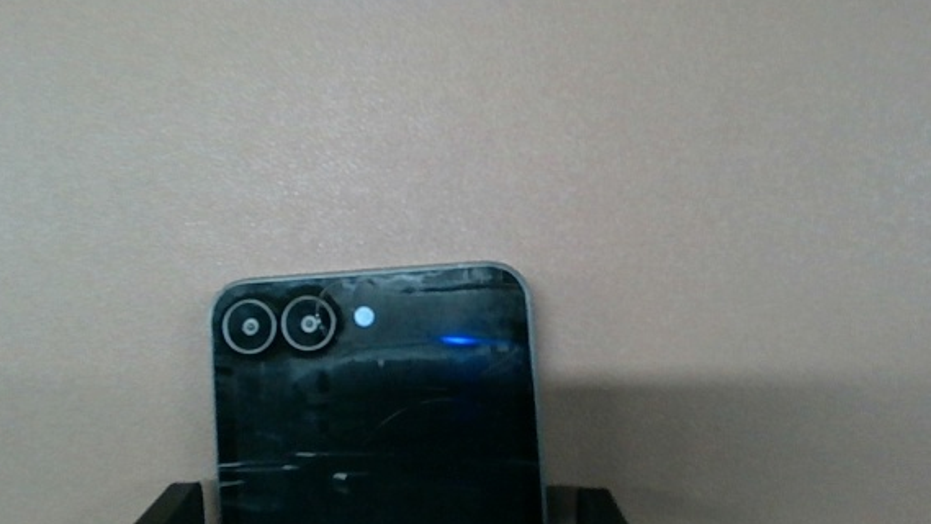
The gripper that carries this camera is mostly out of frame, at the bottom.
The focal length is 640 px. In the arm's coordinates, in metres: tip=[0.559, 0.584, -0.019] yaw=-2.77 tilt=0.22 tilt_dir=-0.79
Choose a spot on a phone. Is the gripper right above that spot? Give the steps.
Phone: pixel (385, 500)
Spot straight below the gripper: (396, 503)
Error right in the picture ≈ 0.002 m
Error up in the picture ≈ 0.009 m
Picture right, in the arm's axes = (cos(yaw), sin(yaw)) = (cos(-2.77), sin(-2.77)) = (-0.932, -0.363)
Picture up, in the arm's axes = (-sin(yaw), cos(yaw)) = (0.363, -0.932)
Move = error right × picture right + error up × picture up = 0.002 × (-0.932, -0.363) + 0.009 × (0.363, -0.932) = (0.001, -0.009) m
Target = tip + move = (0.559, 0.584) + (0.001, -0.009) = (0.560, 0.575) m
Length of the move = √(0.001² + (-0.009)²) = 0.009 m
Lined up (within 0.02 m)? 0.009 < 0.02, so yes
